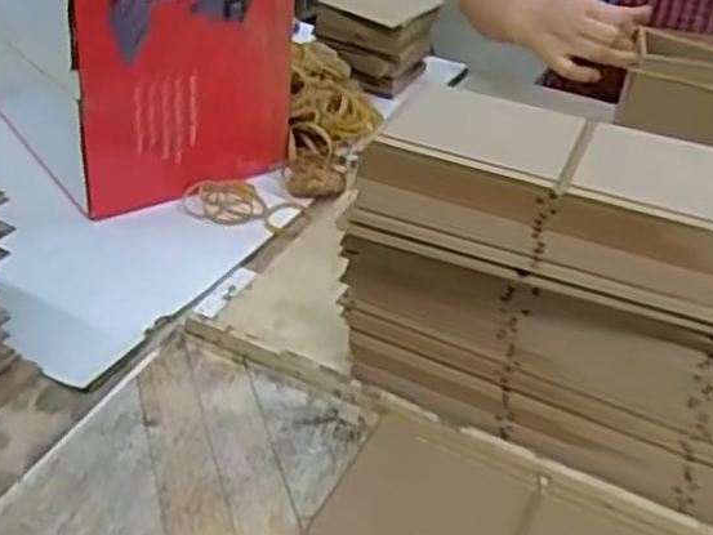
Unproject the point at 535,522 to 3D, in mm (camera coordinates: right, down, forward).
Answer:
(104, 149, 525)

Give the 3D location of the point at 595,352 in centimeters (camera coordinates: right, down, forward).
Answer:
(13.8, 4.9, 52.0)

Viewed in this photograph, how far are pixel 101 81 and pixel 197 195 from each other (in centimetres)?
15.3

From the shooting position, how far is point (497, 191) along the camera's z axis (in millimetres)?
487

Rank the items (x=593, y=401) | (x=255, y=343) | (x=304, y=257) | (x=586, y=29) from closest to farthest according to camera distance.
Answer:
(x=593, y=401) < (x=255, y=343) < (x=304, y=257) < (x=586, y=29)

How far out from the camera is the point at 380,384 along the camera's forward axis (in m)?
0.60

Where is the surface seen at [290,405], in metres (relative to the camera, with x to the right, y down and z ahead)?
(-0.046, 0.096, 0.599)

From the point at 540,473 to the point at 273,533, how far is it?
173 millimetres

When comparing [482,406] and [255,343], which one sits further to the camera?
[255,343]

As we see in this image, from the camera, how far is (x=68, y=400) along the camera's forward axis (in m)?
0.60

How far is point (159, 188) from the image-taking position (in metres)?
0.81

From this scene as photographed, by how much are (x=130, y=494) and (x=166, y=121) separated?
371 millimetres

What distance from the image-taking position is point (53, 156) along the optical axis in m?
0.85

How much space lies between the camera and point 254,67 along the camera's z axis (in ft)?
2.63

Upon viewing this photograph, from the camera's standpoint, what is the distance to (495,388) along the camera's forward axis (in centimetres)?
56.4

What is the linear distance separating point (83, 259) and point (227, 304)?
0.17 metres

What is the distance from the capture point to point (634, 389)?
1.710ft

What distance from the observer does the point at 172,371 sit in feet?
2.03

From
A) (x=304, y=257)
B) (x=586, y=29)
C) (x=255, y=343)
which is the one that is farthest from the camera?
(x=586, y=29)

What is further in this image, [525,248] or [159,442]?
[159,442]

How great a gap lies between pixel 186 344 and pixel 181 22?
286 mm

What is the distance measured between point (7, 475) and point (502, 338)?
1.065 ft

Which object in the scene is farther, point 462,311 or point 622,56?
point 622,56
